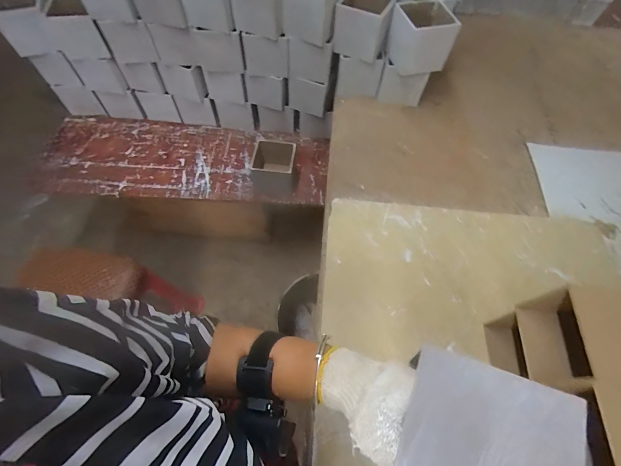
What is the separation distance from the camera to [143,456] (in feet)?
0.584

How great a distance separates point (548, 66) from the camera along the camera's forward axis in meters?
1.150

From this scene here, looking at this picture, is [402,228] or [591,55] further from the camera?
[591,55]

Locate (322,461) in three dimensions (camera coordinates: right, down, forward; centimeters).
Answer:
(1.8, 35.0, 47.7)

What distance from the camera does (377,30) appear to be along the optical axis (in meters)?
0.745

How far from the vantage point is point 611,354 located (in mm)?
349

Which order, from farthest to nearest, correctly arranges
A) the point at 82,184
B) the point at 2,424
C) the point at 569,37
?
the point at 569,37 > the point at 82,184 > the point at 2,424

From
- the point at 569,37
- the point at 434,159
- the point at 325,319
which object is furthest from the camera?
the point at 569,37

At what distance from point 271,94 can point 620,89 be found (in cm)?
134.5

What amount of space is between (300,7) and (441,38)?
13.02 inches

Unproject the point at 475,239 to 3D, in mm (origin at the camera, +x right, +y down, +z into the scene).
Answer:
(354, 14, 669)

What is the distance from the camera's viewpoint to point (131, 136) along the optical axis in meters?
1.053

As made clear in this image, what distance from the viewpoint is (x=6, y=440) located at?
5.10 inches

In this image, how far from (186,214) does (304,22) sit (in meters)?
0.827

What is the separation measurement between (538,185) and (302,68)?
26.48 inches

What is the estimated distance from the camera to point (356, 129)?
81.6 centimetres

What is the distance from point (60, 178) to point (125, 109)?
31.0 centimetres

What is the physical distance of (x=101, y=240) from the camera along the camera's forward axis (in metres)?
1.535

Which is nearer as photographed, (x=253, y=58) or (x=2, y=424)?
(x=2, y=424)

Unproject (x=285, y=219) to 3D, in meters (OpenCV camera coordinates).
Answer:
(-0.107, -0.057, 1.337)

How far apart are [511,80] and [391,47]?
44.8 centimetres

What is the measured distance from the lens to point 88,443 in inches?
6.07

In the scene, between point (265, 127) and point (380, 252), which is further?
point (265, 127)
